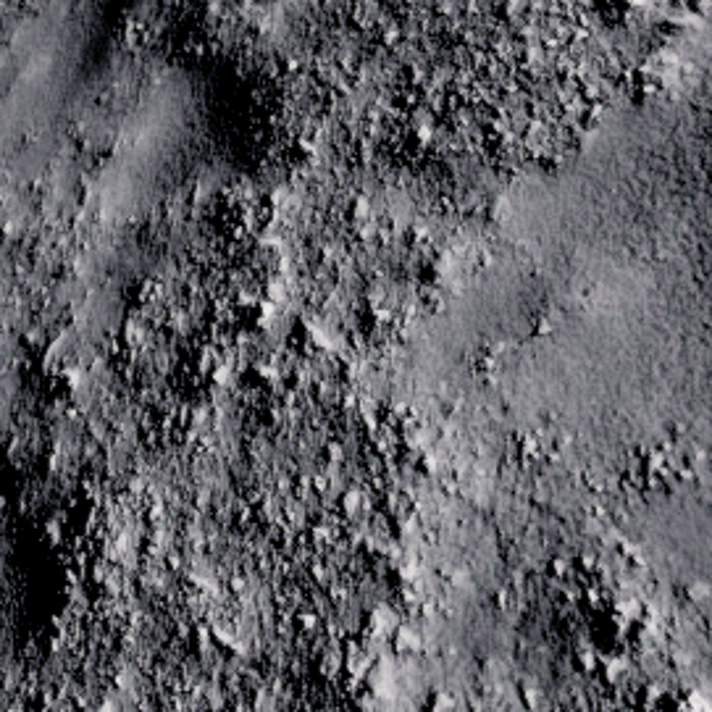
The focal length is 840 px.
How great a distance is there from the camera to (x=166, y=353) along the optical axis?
3.50 m

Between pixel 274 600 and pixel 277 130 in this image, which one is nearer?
pixel 274 600

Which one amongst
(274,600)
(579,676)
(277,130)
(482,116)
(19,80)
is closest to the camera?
(579,676)

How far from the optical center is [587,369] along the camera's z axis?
2439 millimetres

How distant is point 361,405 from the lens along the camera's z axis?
2832 mm

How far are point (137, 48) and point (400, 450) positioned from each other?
311 centimetres

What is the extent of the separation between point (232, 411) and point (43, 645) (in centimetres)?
113

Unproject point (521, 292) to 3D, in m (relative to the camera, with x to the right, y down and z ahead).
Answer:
(0.54, -0.19, 2.69)

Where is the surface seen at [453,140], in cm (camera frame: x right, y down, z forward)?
(37, -78, 316)

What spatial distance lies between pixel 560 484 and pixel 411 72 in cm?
191

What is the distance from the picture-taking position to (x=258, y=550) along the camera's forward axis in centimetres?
279

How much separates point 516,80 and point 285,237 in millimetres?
1059

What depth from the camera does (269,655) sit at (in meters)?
2.58

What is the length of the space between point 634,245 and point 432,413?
803 millimetres

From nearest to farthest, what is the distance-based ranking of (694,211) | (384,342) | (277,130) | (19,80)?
(694,211)
(384,342)
(277,130)
(19,80)

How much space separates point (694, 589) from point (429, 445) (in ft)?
3.00

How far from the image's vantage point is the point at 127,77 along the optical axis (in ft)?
15.3

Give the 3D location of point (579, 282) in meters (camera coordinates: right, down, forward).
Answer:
(0.70, -0.22, 2.59)

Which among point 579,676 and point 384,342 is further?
point 384,342

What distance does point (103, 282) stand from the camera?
396cm

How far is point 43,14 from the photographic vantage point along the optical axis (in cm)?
559

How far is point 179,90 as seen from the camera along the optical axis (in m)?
4.32

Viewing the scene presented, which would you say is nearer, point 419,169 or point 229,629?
point 229,629
